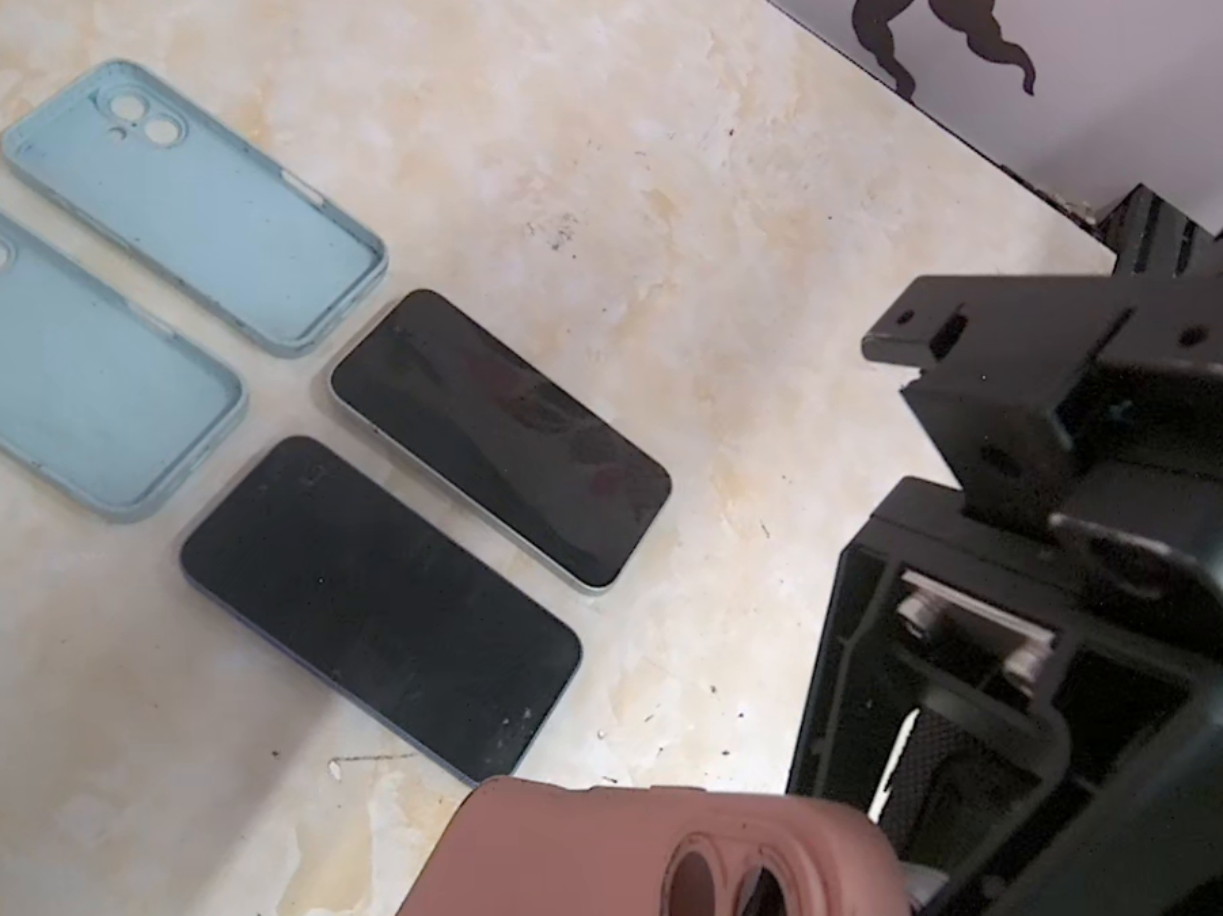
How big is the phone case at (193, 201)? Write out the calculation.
Actual size ≈ 15.5 cm
Endpoints: (50, 99), (347, 311)
Apparent size = √((347 - 50)² + (311 - 99)²) = 365 px
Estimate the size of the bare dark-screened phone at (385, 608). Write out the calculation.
Actual size ≈ 14.7 cm
Endpoints: (229, 492), (541, 724)
Apparent size = √((541 - 229)² + (724 - 492)²) = 389 px
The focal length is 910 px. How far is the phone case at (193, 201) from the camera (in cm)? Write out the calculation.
Depth = focal length · actual size / apparent size = 910 · 15.5 / 365 = 38.6 cm
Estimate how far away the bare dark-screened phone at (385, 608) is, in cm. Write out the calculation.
Depth = focal length · actual size / apparent size = 910 · 14.7 / 389 = 34.4 cm
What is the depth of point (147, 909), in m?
0.30
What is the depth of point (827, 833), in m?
0.11
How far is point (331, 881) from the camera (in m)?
0.32
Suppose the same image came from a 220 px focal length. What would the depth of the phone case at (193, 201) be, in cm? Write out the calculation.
Depth = focal length · actual size / apparent size = 220 · 15.5 / 365 = 9.3 cm
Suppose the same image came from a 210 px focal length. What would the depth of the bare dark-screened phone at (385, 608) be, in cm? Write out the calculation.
Depth = focal length · actual size / apparent size = 210 · 14.7 / 389 = 7.9 cm
